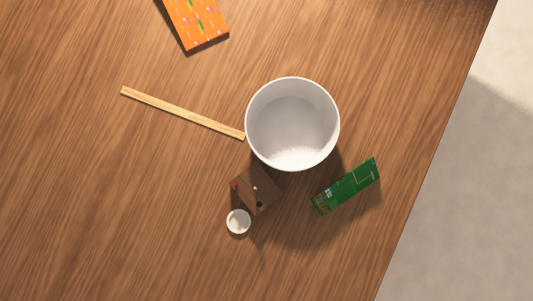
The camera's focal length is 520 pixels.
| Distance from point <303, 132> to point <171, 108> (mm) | 289 |
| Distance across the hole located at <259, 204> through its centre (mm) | 13 |
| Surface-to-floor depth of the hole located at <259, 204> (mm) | 23 |
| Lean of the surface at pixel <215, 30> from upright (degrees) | 81 |
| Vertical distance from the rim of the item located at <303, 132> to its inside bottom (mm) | 109 |
